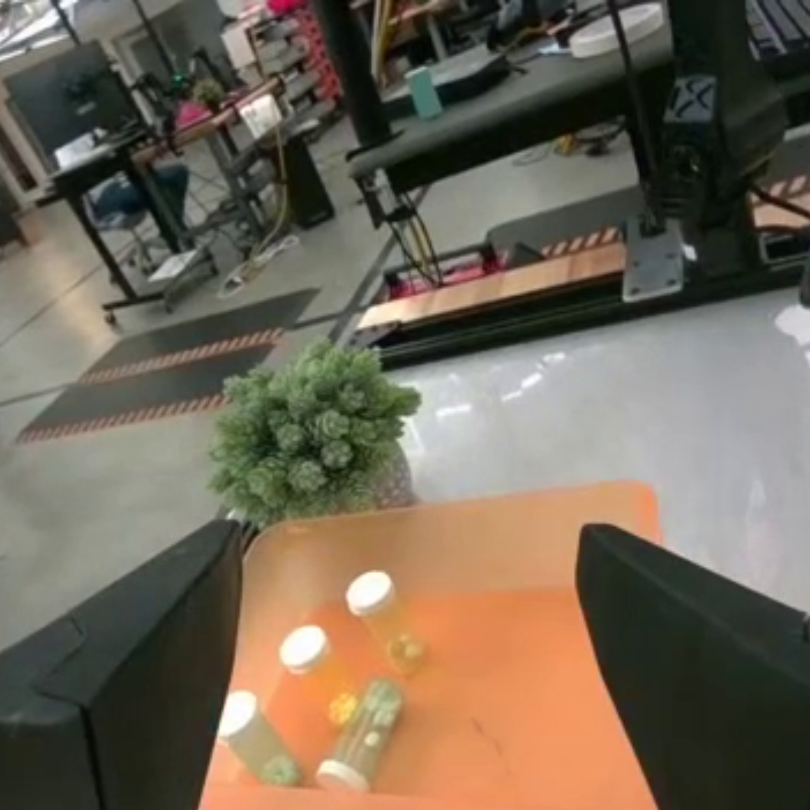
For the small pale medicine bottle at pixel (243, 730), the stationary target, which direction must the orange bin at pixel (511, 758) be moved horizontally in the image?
left
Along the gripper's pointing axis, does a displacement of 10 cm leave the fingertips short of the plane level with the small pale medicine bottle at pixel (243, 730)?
yes
